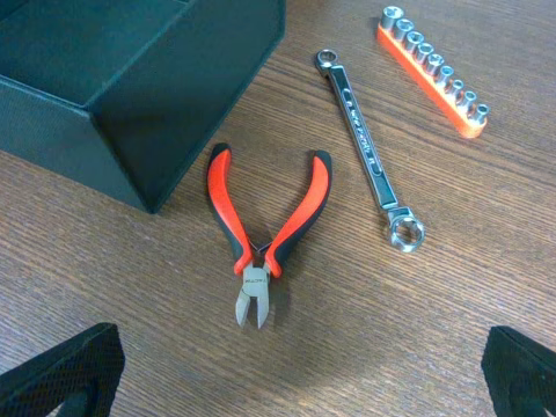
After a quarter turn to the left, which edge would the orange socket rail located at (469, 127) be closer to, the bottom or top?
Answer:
Top.
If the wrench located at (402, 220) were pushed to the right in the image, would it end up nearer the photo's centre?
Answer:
No.
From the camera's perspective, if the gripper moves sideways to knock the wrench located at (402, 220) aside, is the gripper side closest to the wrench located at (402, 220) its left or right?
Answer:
Right.
